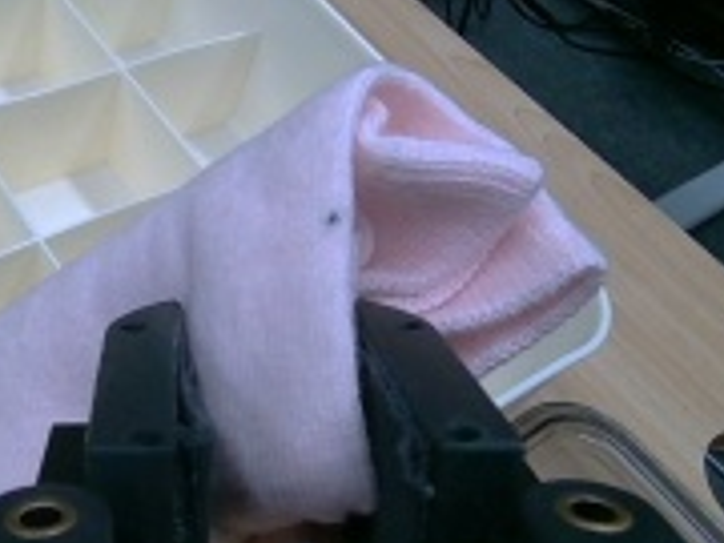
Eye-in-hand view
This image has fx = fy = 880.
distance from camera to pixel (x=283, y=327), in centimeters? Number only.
8.9
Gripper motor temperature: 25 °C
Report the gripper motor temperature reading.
25 °C
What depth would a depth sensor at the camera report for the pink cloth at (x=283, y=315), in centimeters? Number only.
8.9
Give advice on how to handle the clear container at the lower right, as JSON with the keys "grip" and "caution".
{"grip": "gentle and steady, by the rim or sides", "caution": "avoid knocking or dropping it, as it may be breakable"}
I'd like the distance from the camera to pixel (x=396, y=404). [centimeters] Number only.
8.2
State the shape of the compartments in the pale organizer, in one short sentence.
The compartments are rectangular.
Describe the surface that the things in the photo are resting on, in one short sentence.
They are on a light wood-grain tabletop.
